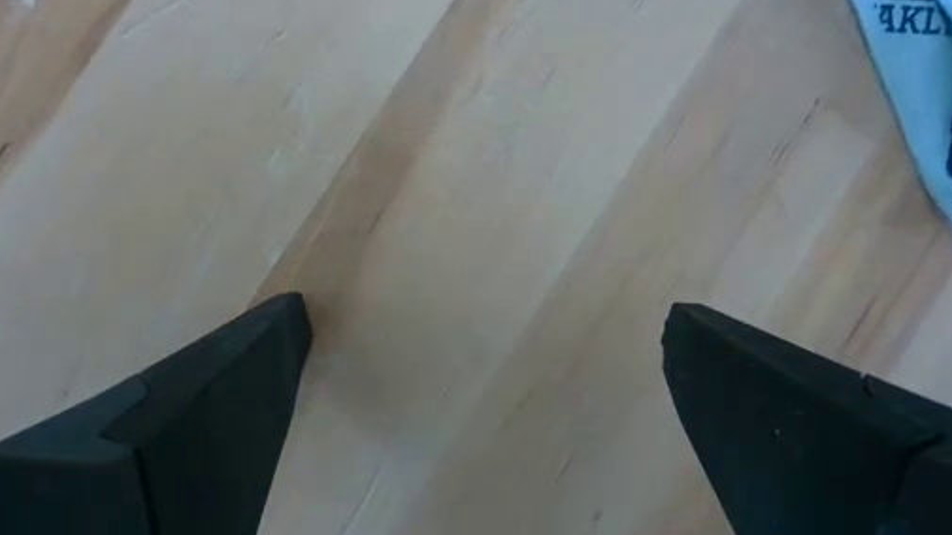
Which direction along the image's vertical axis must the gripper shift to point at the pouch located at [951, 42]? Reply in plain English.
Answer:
Camera frame says up.
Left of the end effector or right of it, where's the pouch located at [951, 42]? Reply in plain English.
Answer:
I'm going with right.
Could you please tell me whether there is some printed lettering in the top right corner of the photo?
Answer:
Yes, there is.
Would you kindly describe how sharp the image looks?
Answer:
Slightly soft and blurry.
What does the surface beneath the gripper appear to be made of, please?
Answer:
Light-coloured wood.
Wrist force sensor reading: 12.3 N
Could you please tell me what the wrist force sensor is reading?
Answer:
12.3 N
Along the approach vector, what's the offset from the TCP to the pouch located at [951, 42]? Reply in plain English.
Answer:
Something like 1.2 inches.
